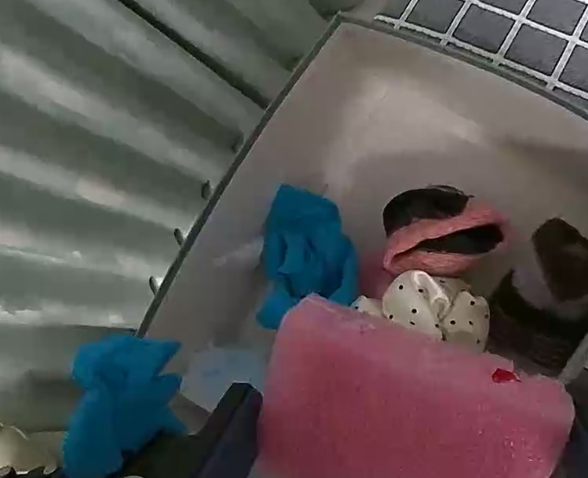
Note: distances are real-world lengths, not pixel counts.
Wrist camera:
- the point at (x=325, y=100) to the point at (x=102, y=93) dist: 57.1 centimeters
- the point at (x=498, y=8) camera distance: 30.7 centimeters
- closer to viewer the point at (x=144, y=303) vs the point at (x=486, y=96): the point at (x=486, y=96)
